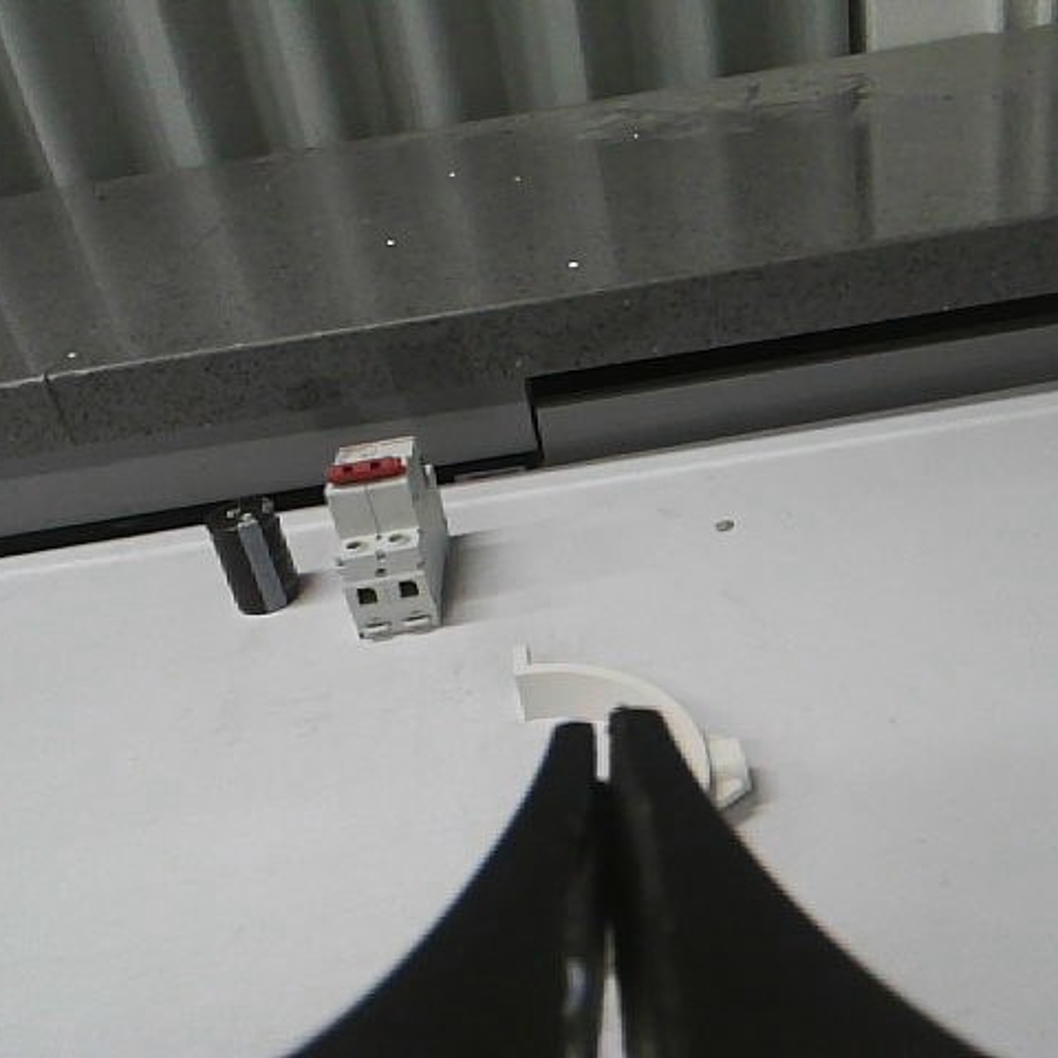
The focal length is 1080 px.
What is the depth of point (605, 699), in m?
0.389
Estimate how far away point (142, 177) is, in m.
1.030
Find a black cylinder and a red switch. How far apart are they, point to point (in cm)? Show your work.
Black cylinder: at (254, 558), depth ≈ 48.2 cm
Red switch: at (369, 470), depth ≈ 45.0 cm
Gap in the image plane ≈ 6.9 cm
Depth gap = 48.2 - 45.0 = 3.2 cm
Straight-line distance = √(gap in the image plane² + depth gap²) = √(6.9² + 3.2²) = 7.6 cm
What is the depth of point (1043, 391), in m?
0.574
